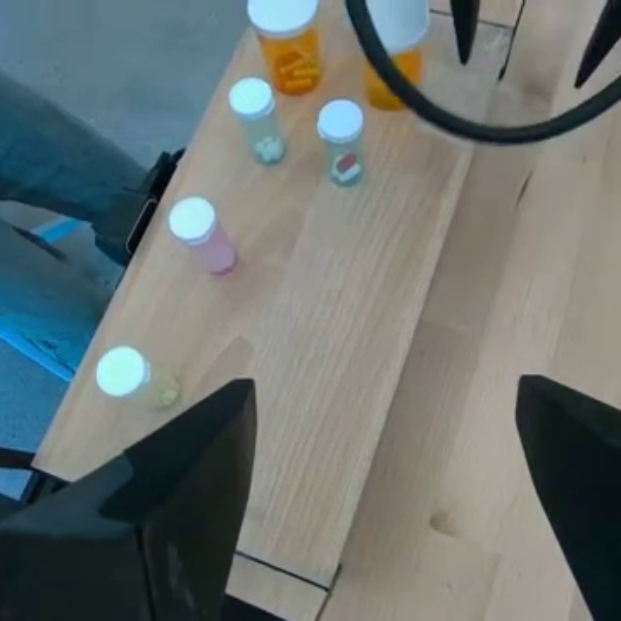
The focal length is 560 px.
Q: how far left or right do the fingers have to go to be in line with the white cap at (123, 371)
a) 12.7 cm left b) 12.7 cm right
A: a) 12.7 cm left
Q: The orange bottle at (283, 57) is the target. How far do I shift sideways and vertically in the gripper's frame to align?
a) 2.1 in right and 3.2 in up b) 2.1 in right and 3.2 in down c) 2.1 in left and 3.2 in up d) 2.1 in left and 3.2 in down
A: c) 2.1 in left and 3.2 in up
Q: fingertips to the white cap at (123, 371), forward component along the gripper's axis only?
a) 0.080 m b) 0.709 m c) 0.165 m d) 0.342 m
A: c) 0.165 m
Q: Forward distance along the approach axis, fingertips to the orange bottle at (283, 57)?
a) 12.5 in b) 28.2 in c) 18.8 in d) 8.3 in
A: a) 12.5 in
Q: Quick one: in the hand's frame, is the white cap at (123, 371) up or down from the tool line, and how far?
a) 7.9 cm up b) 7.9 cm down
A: b) 7.9 cm down
